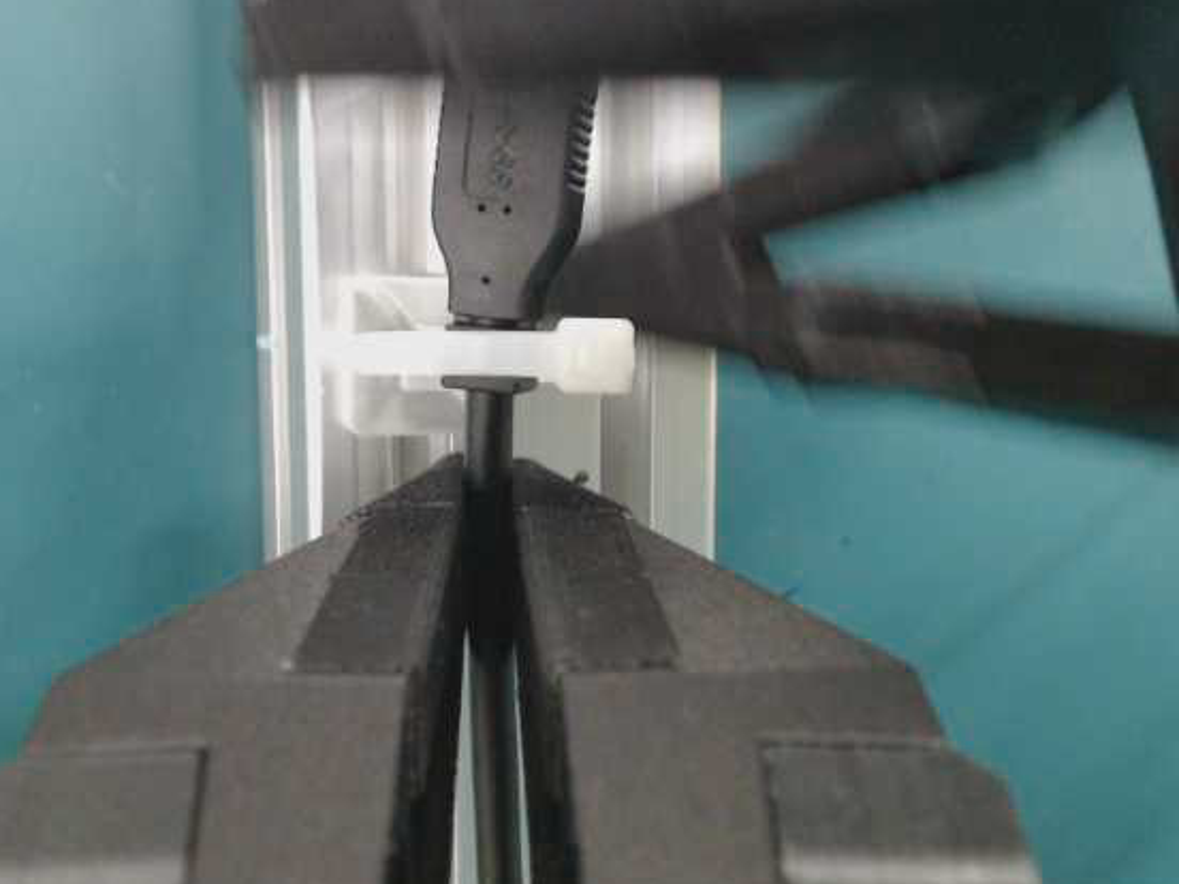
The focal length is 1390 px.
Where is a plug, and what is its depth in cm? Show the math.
Pixel: (511, 186)
Edge pixels: (432, 196), (581, 209)
Size in the image = √((581 - 432)² + (209 - 196)²) = 150 px
Actual size ≈ 1.6 cm
Distance from the camera = focal length · actual size / size in the image = 1390 · 1.6 / 150 = 14.8 cm
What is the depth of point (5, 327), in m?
0.184
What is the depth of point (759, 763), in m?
0.076
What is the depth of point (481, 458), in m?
0.156
